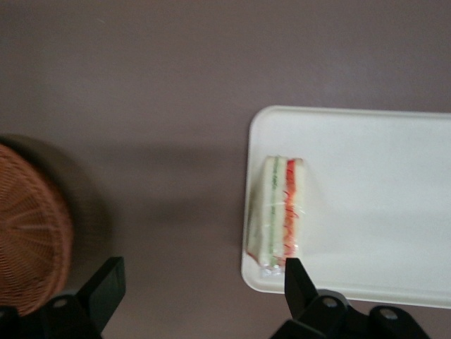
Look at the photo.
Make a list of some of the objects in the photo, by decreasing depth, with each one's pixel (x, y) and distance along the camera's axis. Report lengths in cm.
1. brown wicker basket: [36, 233], 40.8 cm
2. white tray: [376, 227], 37.8 cm
3. wrapped sandwich: [276, 210], 34.7 cm

